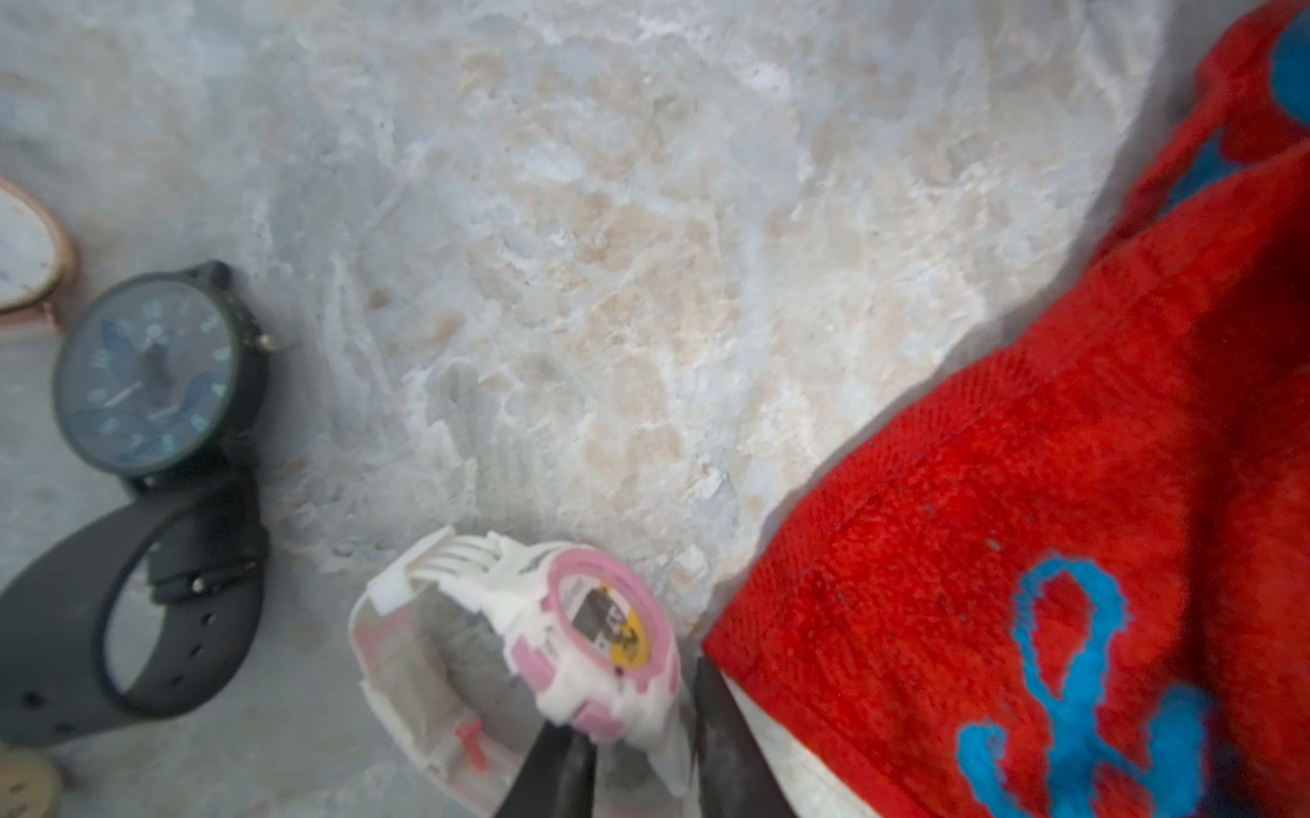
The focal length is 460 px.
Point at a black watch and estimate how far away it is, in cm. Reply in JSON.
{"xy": [161, 370], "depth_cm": 9.3}
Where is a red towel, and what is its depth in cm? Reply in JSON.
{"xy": [1016, 620], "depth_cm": 8.4}
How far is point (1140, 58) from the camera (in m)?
0.10
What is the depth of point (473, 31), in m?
0.10
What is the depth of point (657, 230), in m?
0.10
